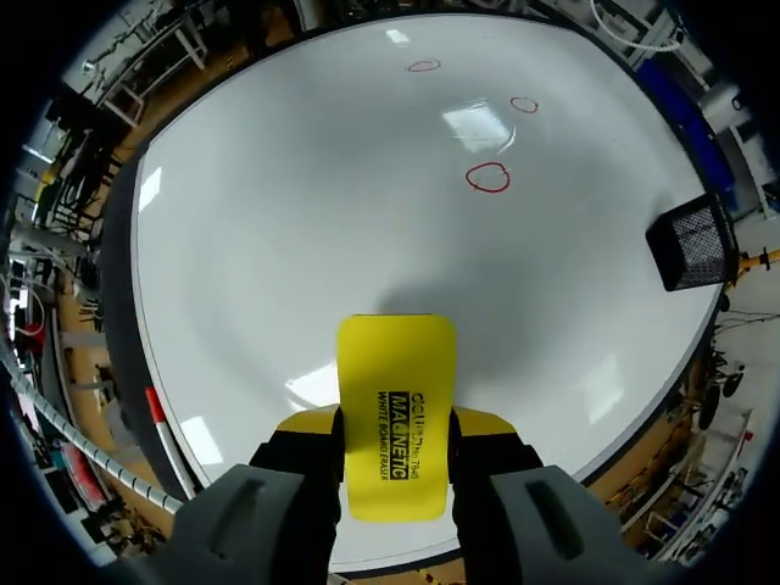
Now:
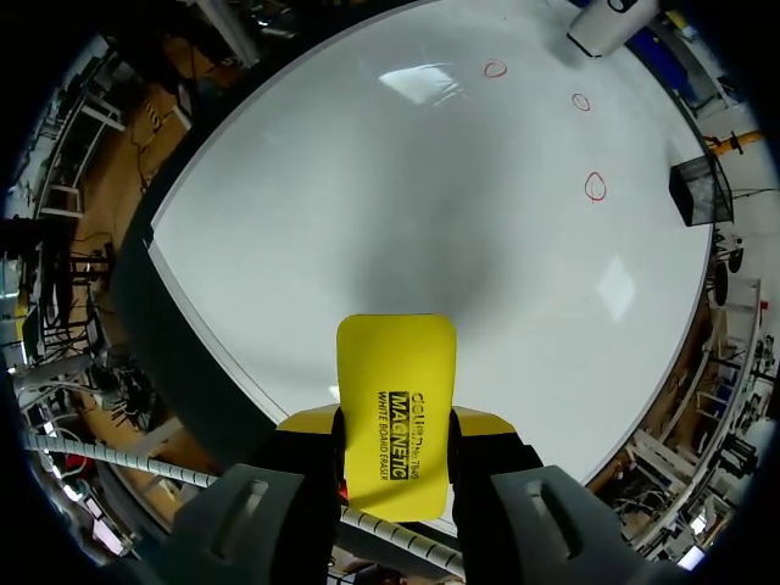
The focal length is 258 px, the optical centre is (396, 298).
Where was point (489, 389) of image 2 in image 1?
[252, 345]
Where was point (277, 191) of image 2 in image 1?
[207, 141]
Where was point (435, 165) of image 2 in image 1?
[300, 133]
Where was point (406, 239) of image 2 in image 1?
[247, 185]
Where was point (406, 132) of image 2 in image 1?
[298, 109]
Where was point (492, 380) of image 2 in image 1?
[257, 338]
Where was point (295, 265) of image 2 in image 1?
[188, 190]
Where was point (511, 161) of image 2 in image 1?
[373, 135]
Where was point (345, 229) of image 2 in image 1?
[221, 172]
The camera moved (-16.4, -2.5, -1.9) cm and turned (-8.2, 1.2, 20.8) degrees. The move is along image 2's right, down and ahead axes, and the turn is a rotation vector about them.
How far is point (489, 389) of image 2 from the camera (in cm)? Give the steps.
Same point in image 1: (252, 345)
Lens distortion: too large to triangulate
Depth by eye ≈ 18.4 cm
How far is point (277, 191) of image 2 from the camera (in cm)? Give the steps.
Same point in image 1: (207, 141)
Lens distortion: too large to triangulate
Depth by eye ≈ 17.6 cm
